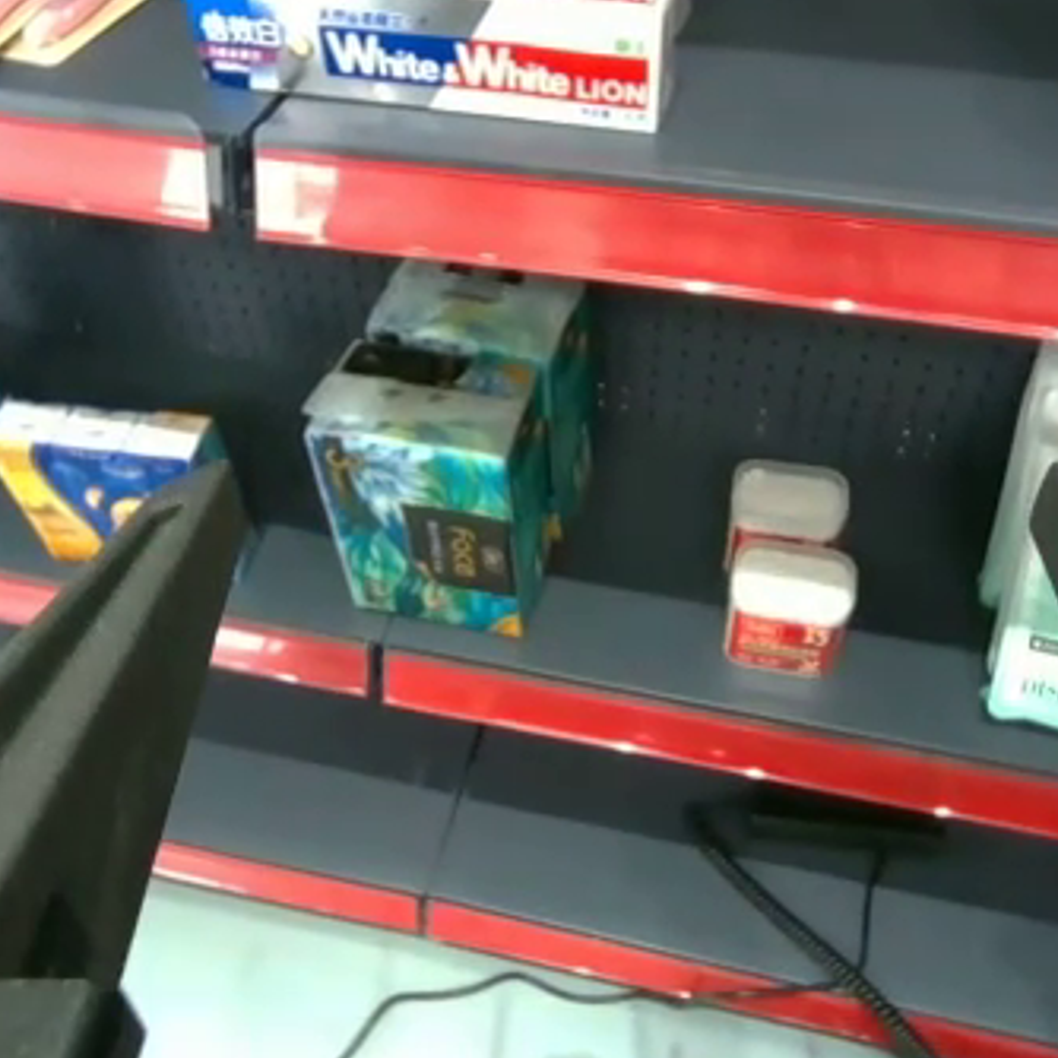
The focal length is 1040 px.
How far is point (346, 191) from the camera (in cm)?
45.3
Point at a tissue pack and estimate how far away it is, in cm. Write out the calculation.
Location: (422, 416)
Edge pixels: (317, 476), (547, 499)
Span in pixels = √((547 − 317)² + (499 − 476)²) = 231 px
Physical span ≈ 15.1 cm
Depth = focal length × physical span ÷ span in pixels = 1040 × 15.1 ÷ 231 = 68.0 cm
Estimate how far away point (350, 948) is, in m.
0.997
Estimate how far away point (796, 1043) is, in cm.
95.1
